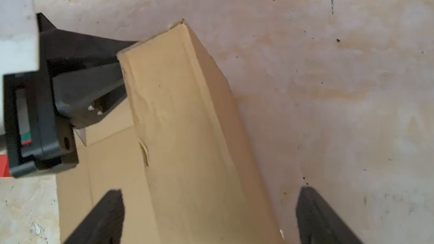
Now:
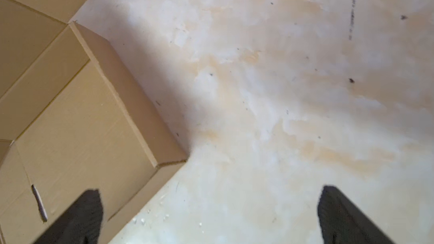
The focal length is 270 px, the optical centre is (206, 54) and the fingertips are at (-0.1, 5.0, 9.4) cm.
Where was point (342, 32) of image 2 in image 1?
[326, 10]
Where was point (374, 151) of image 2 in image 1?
[361, 83]
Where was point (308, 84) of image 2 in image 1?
[308, 48]
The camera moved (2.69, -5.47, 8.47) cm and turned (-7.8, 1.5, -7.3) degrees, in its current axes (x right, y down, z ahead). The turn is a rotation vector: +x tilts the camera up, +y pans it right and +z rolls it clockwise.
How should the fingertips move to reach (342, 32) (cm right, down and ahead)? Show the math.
Same point in image 1: (326, 10)
Lens distortion: small
Corrected for the turn = (326, 10) rotated by (7.8, -1.5, 7.3) degrees = (328, -12)
Disparity in y = -12 - 32 = -44 px
Pixels from centre = -12 - 54 = -66 px
Depth = (focal length × move down - pixels from centre × move ahead) / disparity = (270 × (-5.47) - (-66) × 8.47) / (-44) = (-1476.9 - (-559.02)) / (-44) = -917.88 / (-44) = 20.9 cm
Right of the camera ≈ 10.5 cm
Down from the camera ≈ -1.5 cm
From the fingertips = (right, down, depth) - fingertips = (10.5, -1.5, 20.9) - (-0.1, 5.0, 9.4) = (10.6, -6.5, 11.5) cm
Would the fingertips close on that exact spot? no
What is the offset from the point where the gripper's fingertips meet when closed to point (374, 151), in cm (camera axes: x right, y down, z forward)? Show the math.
Same point in image 1: (361, 83)
Lens distortion: small
Corrected for the turn = (361, 83) rotated by (7.8, -1.5, 7.3) degrees = (348, 65)
Disparity in y = 65 - 151 = -86 px
Pixels from centre = 65 - 54 = 11 px
Depth = (focal length × move down - pixels from centre × move ahead) / disparity = (270 × (-5.47) - 11 × 8.47) / (-86) = (-1476.9 - 93.17) / (-86) = -1570.07 / (-86) = 18.3 cm
Right of the camera ≈ 11.4 cm
Down from the camera ≈ 6.2 cm
From the fingertips = (right, down, depth) - fingertips = (11.4, 6.2, 18.3) - (-0.1, 5.0, 9.4) = (11.5, 1.2, 8.9) cm
Would the fingertips close on that exact spot? no
